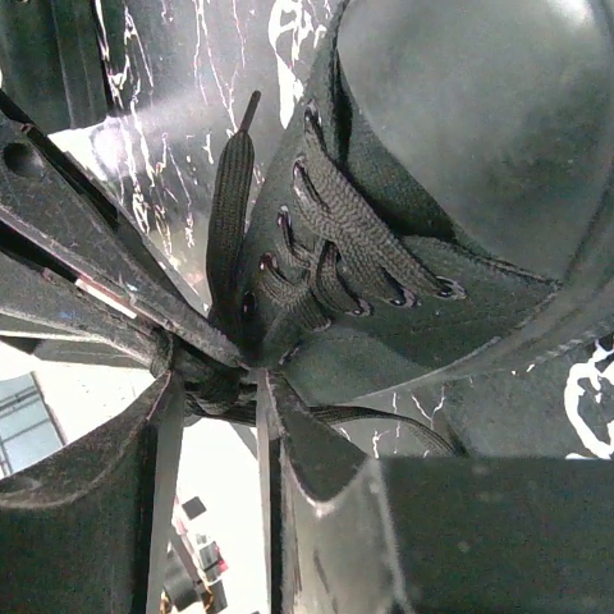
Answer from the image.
gripper tip distance to the shoe at [534, 150]:
0.094 m
